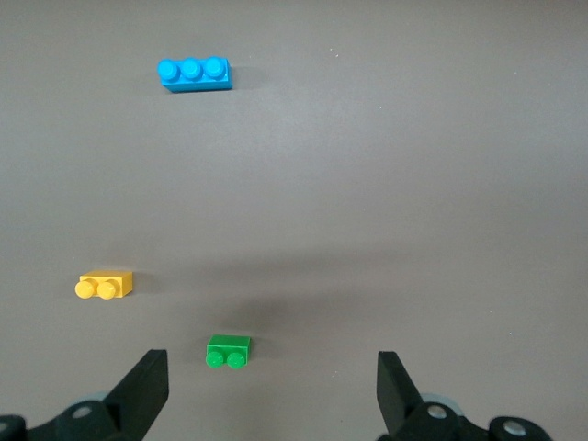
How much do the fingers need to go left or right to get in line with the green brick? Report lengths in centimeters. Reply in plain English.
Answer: Roughly 9.9cm left.
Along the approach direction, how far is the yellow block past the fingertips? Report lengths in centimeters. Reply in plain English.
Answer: 34.8cm or so.
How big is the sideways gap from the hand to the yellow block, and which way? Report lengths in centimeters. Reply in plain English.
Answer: My estimate is 26.5cm left.
